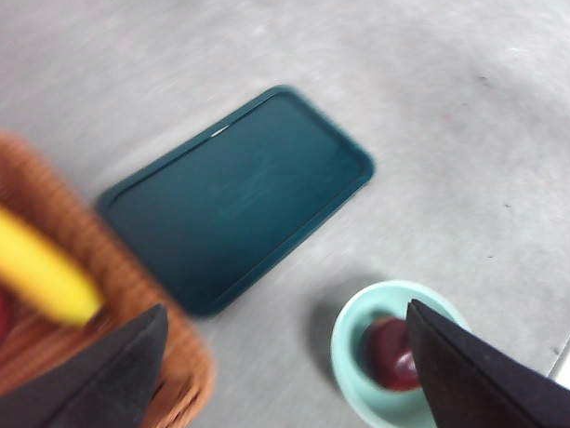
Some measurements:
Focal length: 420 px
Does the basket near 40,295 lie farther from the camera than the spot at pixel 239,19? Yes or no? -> No
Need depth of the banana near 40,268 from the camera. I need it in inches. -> 12.9 inches
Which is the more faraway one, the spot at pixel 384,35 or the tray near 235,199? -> The spot at pixel 384,35
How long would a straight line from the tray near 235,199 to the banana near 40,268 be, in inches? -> 7.2 inches
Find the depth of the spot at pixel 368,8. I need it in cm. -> 60.7 centimeters
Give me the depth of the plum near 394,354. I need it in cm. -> 34.1 centimeters
